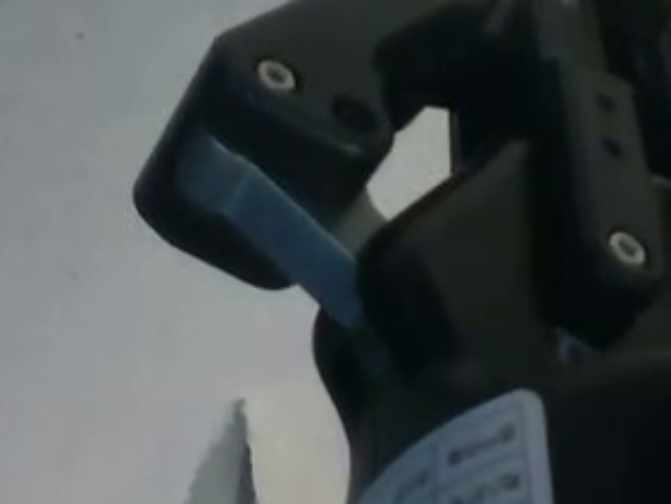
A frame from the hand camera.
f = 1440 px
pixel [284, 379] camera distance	60.9 centimetres
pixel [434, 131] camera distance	52.6 centimetres
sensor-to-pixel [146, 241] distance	54.6 centimetres
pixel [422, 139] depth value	52.7 centimetres
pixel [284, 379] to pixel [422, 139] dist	13.6 centimetres
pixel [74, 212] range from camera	53.1 centimetres
